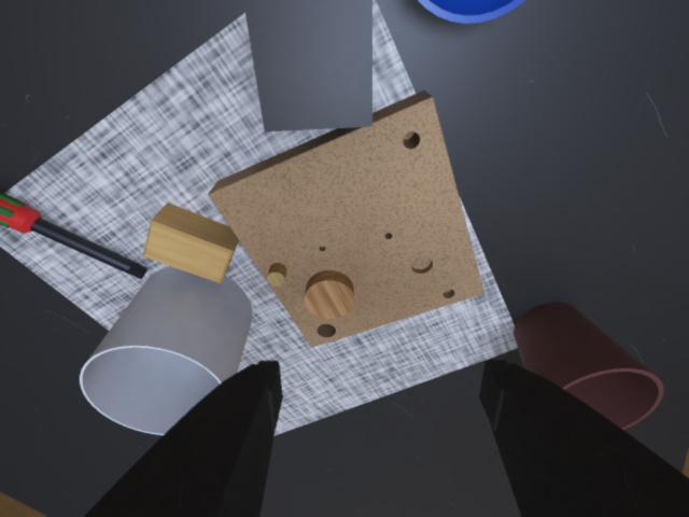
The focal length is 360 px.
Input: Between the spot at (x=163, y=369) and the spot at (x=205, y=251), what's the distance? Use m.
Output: 0.12
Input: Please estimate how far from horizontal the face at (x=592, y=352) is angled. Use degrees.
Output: 81
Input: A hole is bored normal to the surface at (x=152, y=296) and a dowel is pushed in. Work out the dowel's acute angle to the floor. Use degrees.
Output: 0
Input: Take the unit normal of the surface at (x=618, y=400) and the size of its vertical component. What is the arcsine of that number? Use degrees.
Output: 9
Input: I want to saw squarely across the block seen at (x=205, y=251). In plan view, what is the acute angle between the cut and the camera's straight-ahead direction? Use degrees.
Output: 26
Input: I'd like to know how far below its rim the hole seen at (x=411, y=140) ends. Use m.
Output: 0.02
